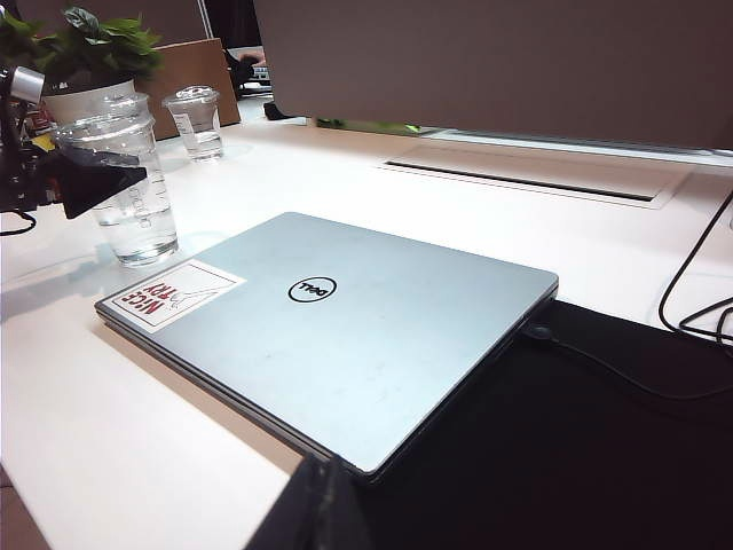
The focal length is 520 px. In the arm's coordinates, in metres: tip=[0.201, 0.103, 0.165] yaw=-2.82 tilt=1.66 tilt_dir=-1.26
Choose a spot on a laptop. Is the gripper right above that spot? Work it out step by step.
Laptop: at (332, 332)
Going straight down, the gripper lands: below the image
Offset right in the image ≈ -0.035 m
Offset up in the image ≈ 0.241 m
Image right, in the arm's axes = (cos(yaw), sin(yaw)) = (cos(-2.82), sin(-2.82)) = (-0.949, -0.316)
Image up, in the arm's axes = (-sin(yaw), cos(yaw)) = (0.316, -0.949)
Move = offset right × image right + offset up × image up = -0.035 × (-0.949, -0.316) + 0.241 × (0.316, -0.949) = (0.109, -0.218) m
New position = tip + move = (0.201, 0.103) + (0.109, -0.218) = (0.310, -0.115) m
Distance to move = √(0.109² + (-0.218)²) = 0.244 m
Lined up (within 0.02 m)? 0.244 ≥ 0.02, so no
